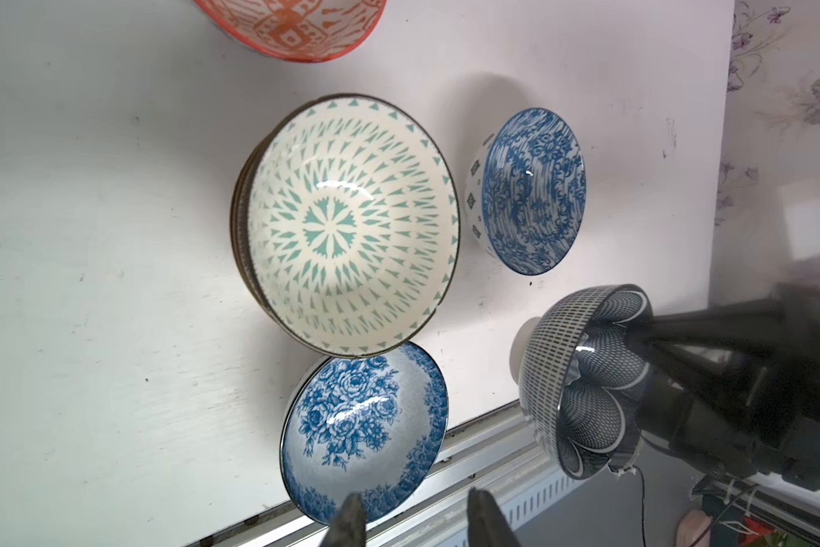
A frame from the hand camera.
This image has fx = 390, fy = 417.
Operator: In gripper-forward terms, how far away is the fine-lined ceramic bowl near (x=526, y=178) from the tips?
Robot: 11.3 inches
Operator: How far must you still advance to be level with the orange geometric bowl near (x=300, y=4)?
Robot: 8.4 inches
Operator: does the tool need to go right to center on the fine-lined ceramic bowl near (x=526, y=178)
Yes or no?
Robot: yes
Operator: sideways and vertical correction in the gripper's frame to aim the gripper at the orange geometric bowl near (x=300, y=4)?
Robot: 2.8 inches left / 5.0 inches up
